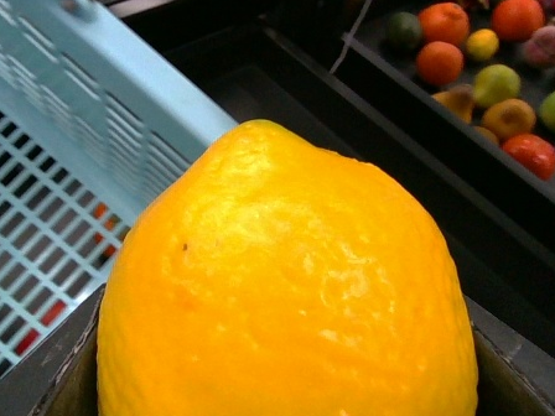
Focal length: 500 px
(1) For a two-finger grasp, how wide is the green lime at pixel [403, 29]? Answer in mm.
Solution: 63
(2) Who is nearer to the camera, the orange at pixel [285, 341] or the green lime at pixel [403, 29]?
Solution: orange
